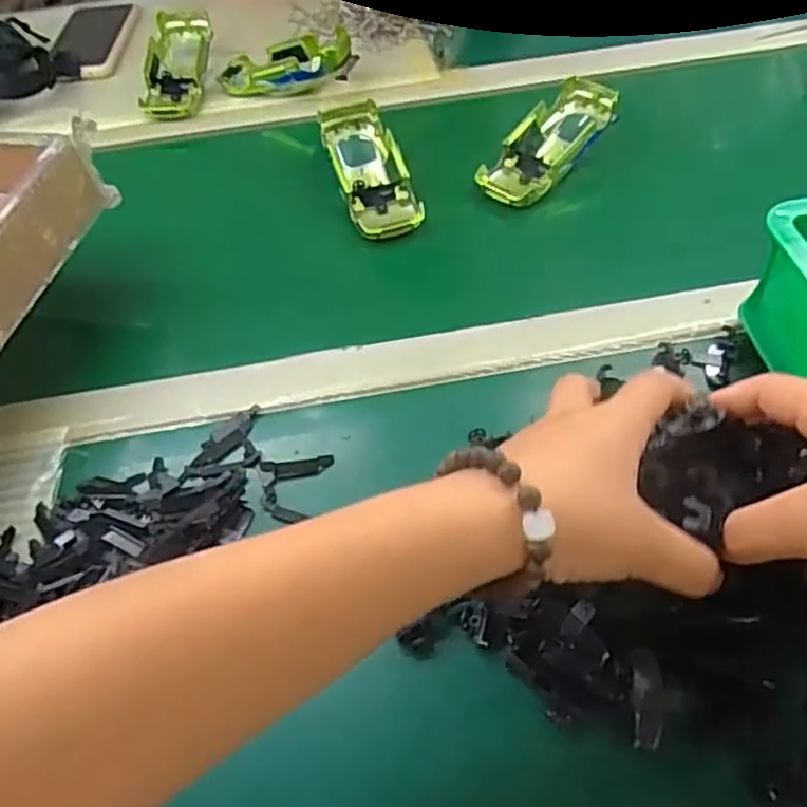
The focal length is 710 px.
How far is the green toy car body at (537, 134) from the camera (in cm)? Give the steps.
Endpoints: (603, 84), (495, 201)
True size ≈ 12.7 cm
Size in pixels = sqrt((603 - 495)^2 + (201 - 84)^2) = 159 px
Depth = focal length * true size / size in pixels = 710 * 12.7 / 159 = 56.7 cm
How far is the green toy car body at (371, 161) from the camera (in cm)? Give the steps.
Endpoints: (348, 105), (396, 237)
True size ≈ 11.2 cm
Size in pixels = sqrt((396 - 348)^2 + (237 - 105)^2) = 140 px
Depth = focal length * true size / size in pixels = 710 * 11.2 / 140 = 56.8 cm
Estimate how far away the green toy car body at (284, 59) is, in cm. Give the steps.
Endpoints: (223, 89), (352, 48)
True size ≈ 12.4 cm
Size in pixels = sqrt((352 - 223)^2 + (89 - 48)^2) = 135 px
Depth = focal length * true size / size in pixels = 710 * 12.4 / 135 = 65.2 cm
